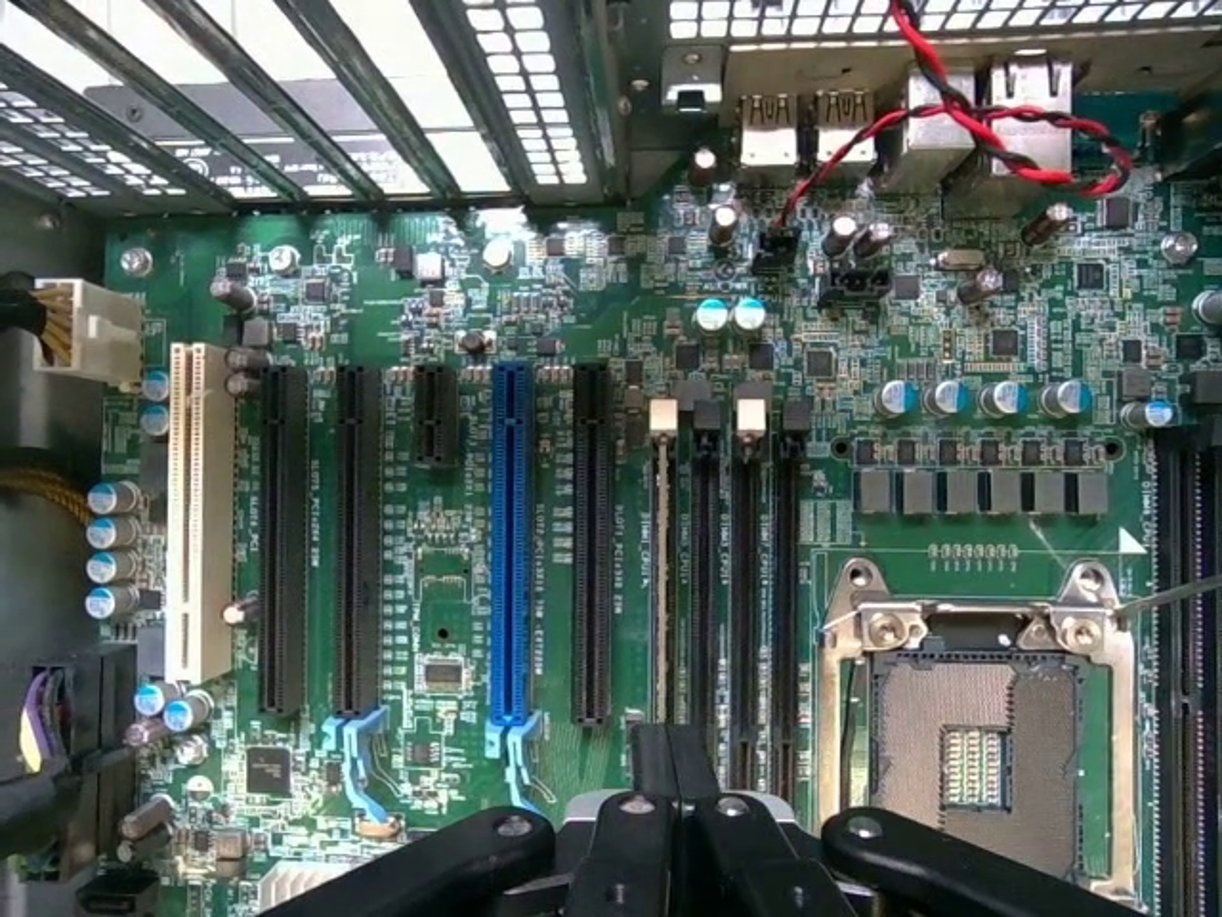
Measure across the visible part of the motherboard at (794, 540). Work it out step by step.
Actual size ≈ 27.5 cm
Edges: (99, 547), (1195, 536)
Size in pixels = √((1195 − 99)² + (547 − 536)²) = 1096 px
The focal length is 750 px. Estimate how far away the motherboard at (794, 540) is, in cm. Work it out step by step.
Depth = focal length × actual size / size in pixels = 750 × 27.5 / 1096 = 18.8 cm
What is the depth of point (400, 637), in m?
0.198
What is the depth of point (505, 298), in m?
0.198
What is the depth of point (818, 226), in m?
0.192
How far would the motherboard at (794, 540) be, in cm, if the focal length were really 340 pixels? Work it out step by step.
Depth = focal length × actual size / size in pixels = 340 × 27.5 / 1096 = 8.5 cm
